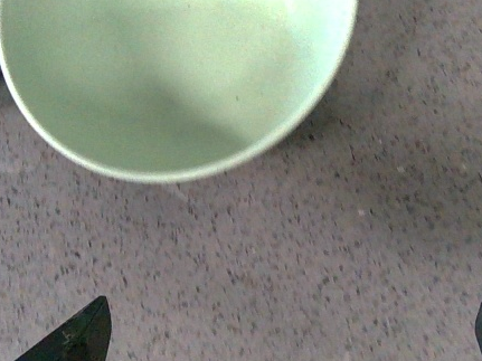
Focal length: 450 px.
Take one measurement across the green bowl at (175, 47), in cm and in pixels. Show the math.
Physical span ≈ 12.6 cm
Edge pixels: (0, 59), (342, 59)
Span in the image = 342 − 0 = 342 px
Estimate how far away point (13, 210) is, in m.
0.22
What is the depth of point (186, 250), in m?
0.21
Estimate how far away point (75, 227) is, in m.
0.22
